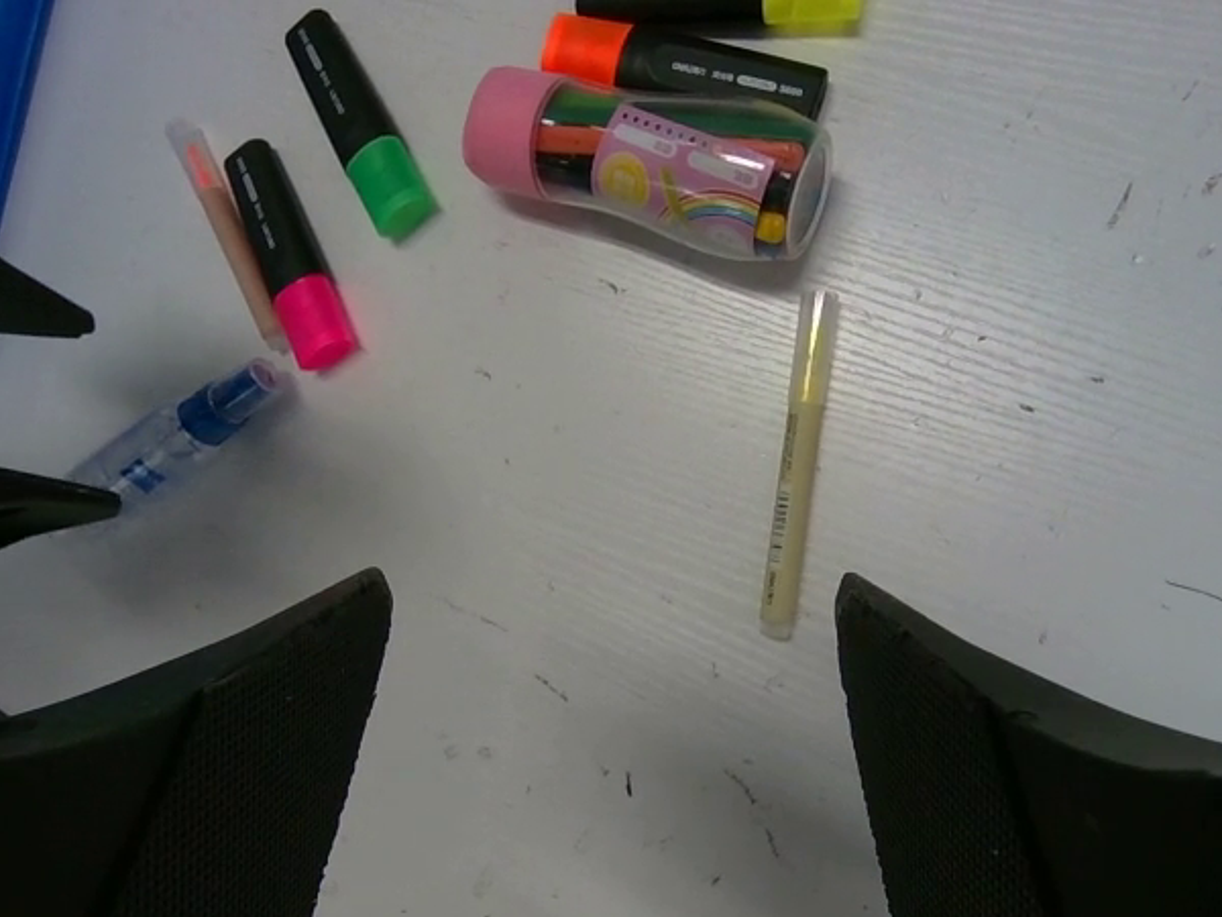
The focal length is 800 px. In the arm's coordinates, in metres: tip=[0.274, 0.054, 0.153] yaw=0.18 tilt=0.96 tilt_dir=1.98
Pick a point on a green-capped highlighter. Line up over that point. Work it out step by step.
Green-capped highlighter: at (359, 123)
Going straight down, the gripper lands at: (749, 564)
Error right in the image ≈ -0.154 m
Error up in the image ≈ 0.175 m
Image right, in the arm's axes = (cos(yaw), sin(yaw)) = (cos(0.18), sin(0.18)) = (0.984, 0.179)
Image up, in the arm's axes = (-sin(yaw), cos(yaw)) = (-0.179, 0.984)
Move = error right × image right + error up × image up = -0.154 × (0.984, 0.179) + 0.175 × (-0.179, 0.984) = (-0.183, 0.145) m
New position = tip + move = (0.274, 0.054) + (-0.183, 0.145) = (0.091, 0.199) m
Distance to move = √((-0.183)² + 0.145²) = 0.233 m
Lined up before the move (within 0.02 m)? 0.233 ≥ 0.02, so no
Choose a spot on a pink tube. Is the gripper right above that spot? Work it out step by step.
Pink tube: at (644, 159)
Going straight down, the gripper lands at: (749, 564)
Error right in the image ≈ -0.025 m
Error up in the image ≈ 0.130 m
Image right, in the arm's axes = (cos(yaw), sin(yaw)) = (cos(0.18), sin(0.18)) = (0.984, 0.179)
Image up, in the arm's axes = (-sin(yaw), cos(yaw)) = (-0.179, 0.984)
Move = error right × image right + error up × image up = -0.025 × (0.984, 0.179) + 0.130 × (-0.179, 0.984) = (-0.048, 0.123) m
New position = tip + move = (0.274, 0.054) + (-0.048, 0.123) = (0.226, 0.177) m
Distance to move = √((-0.048)² + 0.123²) = 0.132 m
Lined up (within 0.02 m)? 0.132 ≥ 0.02, so no
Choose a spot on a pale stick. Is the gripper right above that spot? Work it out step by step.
Pale stick: at (795, 465)
Going straight down, the gripper lands at: (749, 564)
Error right in the image ≈ 0.017 m
Error up in the image ≈ 0.034 m
Image right, in the arm's axes = (cos(yaw), sin(yaw)) = (cos(0.18), sin(0.18)) = (0.984, 0.179)
Image up, in the arm's axes = (-sin(yaw), cos(yaw)) = (-0.179, 0.984)
Move = error right × image right + error up × image up = 0.017 × (0.984, 0.179) + 0.034 × (-0.179, 0.984) = (0.011, 0.036) m
New position = tip + move = (0.274, 0.054) + (0.011, 0.036) = (0.285, 0.090) m
Distance to move = √(0.011² + 0.036²) = 0.038 m
Lined up (within 0.02 m)? 0.038 ≥ 0.02, so no
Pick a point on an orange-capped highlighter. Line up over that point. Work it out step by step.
Orange-capped highlighter: at (685, 64)
Going straight down, the gripper lands at: (749, 564)
Error right in the image ≈ -0.018 m
Error up in the image ≈ 0.175 m
Image right, in the arm's axes = (cos(yaw), sin(yaw)) = (cos(0.18), sin(0.18)) = (0.984, 0.179)
Image up, in the arm's axes = (-sin(yaw), cos(yaw)) = (-0.179, 0.984)
Move = error right × image right + error up × image up = -0.018 × (0.984, 0.179) + 0.175 × (-0.179, 0.984) = (-0.049, 0.169) m
New position = tip + move = (0.274, 0.054) + (-0.049, 0.169) = (0.225, 0.223) m
Distance to move = √((-0.049)² + 0.169²) = 0.176 m
Lined up before the move (within 0.02 m)? 0.176 ≥ 0.02, so no
